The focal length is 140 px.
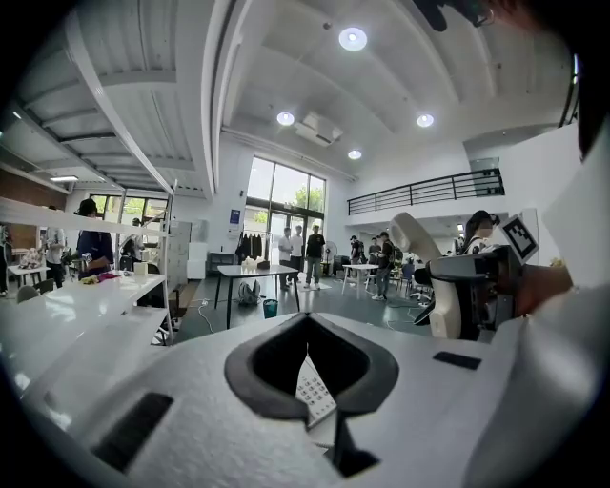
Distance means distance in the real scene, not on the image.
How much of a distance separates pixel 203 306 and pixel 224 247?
2.50 m

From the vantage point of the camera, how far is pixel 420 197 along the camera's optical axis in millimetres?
3884

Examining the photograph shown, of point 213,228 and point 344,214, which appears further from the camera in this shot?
point 344,214

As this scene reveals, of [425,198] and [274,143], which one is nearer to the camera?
[425,198]

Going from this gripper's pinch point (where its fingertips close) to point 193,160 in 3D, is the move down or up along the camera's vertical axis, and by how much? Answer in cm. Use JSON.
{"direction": "up", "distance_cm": 132.0}

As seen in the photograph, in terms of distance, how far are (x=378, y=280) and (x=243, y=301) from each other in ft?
9.91

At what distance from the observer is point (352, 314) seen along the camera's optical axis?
2.28 m

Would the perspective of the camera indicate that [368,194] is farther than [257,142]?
Yes

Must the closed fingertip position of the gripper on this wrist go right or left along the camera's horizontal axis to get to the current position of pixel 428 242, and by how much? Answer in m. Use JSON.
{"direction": "right", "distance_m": 0.167}

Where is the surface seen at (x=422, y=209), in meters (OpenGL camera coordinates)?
(3.882, 1.089, -3.849)

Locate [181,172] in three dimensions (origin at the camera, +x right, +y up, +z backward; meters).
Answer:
(-2.939, 1.670, -2.616)

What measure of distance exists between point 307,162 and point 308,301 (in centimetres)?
550.7

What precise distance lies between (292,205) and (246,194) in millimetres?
1856

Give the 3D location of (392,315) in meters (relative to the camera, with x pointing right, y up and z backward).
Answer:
(1.559, -1.289, -2.146)

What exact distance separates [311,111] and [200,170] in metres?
3.91

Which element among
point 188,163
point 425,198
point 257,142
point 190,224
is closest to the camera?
point 188,163

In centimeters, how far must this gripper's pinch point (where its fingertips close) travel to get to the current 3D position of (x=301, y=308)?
261.9

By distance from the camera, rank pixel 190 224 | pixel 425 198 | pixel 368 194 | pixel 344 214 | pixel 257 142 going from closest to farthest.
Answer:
pixel 190 224 < pixel 425 198 < pixel 257 142 < pixel 368 194 < pixel 344 214

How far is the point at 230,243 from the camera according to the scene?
13.929ft

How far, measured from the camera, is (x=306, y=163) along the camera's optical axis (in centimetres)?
571.3

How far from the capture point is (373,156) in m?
5.69

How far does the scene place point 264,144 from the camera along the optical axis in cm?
443.2

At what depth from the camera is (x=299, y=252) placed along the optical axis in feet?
12.78

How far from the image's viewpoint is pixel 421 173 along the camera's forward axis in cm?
384.9

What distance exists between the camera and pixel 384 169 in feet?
16.88

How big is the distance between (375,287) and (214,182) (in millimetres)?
5453

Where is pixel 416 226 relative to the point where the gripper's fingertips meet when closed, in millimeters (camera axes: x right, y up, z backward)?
(153, 76, -65)
